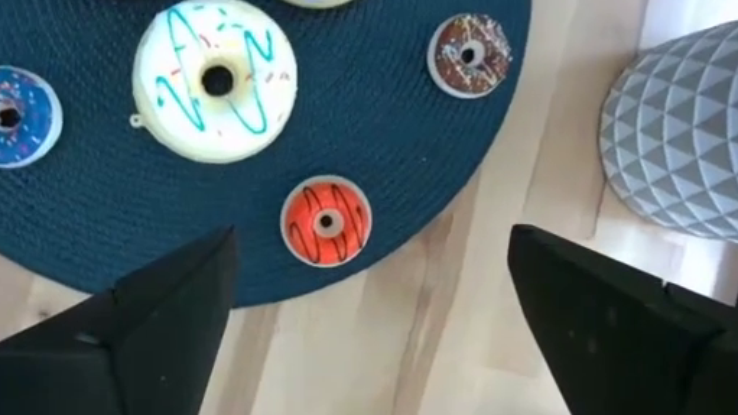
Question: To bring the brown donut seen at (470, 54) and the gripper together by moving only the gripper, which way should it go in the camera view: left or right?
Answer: right

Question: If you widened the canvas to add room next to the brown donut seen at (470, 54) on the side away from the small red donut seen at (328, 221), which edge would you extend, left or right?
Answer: right

